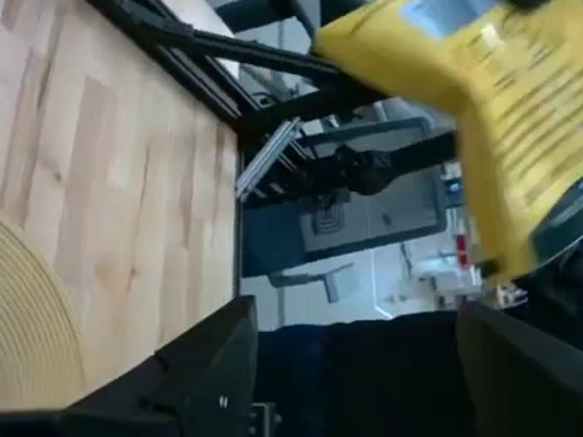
Give me the range from the camera to point (59, 31). Reply in plain English. Roughly 477 millimetres.
What's the spatial distance between point (103, 274) and point (59, 31)? Reply in plain English. It's about 239 millimetres.
which one closer to camera, point (27, 155) or point (319, 274)? Reply in plain English. Point (27, 155) is the nearer one.
Check whether point (103, 274) lies at a greater depth than point (148, 155). No
Give the depth of point (157, 177) relative to the camera. Reply in plain English. Roughly 565 millimetres from the viewpoint.
Please verify whether the lens is less than 200 millimetres from point (195, 342). Yes
Point (319, 274) to point (27, 155), how far? Reply in plain English. My estimate is 1731 millimetres.
